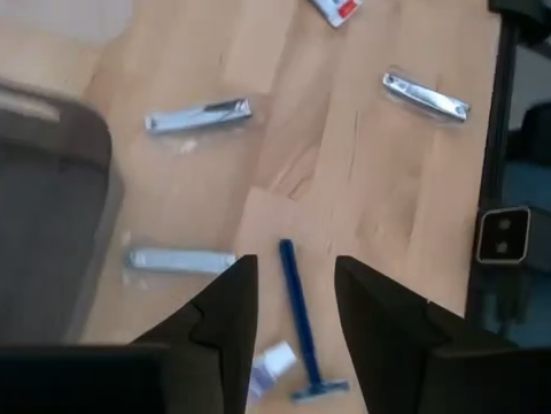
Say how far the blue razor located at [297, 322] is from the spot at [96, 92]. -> 231 mm
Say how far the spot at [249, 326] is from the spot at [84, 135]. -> 199 mm
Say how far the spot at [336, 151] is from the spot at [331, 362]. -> 167 mm
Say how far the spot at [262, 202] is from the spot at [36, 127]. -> 163 mm
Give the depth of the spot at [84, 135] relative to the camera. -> 232 mm
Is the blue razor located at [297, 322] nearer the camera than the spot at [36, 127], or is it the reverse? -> The spot at [36, 127]
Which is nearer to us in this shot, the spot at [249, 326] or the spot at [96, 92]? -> The spot at [249, 326]
